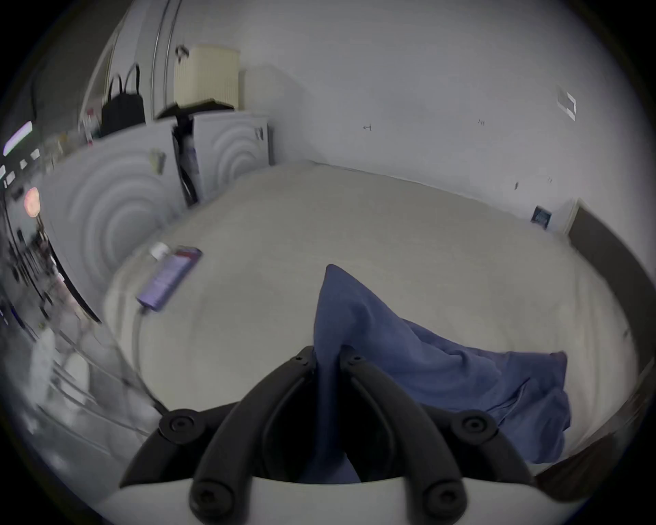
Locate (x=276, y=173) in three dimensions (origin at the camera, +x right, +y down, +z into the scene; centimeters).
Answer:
(-23.8, -41.3, 80.8)

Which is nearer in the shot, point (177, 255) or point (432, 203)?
point (177, 255)

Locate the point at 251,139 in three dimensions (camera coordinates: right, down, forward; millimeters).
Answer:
(-419, -673, 867)

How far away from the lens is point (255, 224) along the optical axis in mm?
438

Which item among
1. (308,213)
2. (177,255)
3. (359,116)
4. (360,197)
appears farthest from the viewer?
(359,116)

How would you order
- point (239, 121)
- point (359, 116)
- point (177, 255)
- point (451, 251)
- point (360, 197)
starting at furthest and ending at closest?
point (359, 116), point (239, 121), point (360, 197), point (451, 251), point (177, 255)

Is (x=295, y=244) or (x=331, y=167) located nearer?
(x=295, y=244)

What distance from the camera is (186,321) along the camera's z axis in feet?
0.77

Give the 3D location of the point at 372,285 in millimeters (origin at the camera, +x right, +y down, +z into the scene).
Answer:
(70, 35, 299)

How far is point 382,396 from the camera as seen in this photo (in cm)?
6.1

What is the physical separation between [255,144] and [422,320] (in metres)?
1.14

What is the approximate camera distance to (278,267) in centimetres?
32.9

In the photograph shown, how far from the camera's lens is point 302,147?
3.631ft

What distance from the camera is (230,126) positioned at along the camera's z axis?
694 mm

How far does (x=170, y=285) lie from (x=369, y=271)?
1.194ft

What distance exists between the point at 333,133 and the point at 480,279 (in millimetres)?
1095

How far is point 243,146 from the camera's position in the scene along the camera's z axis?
0.83 m

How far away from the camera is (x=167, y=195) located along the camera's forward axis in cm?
53.2

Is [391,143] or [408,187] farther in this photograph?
[391,143]

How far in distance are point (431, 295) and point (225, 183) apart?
3.115ft

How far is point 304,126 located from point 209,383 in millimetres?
1306

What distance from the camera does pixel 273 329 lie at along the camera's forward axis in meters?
0.24

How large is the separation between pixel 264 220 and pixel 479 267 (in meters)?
0.51
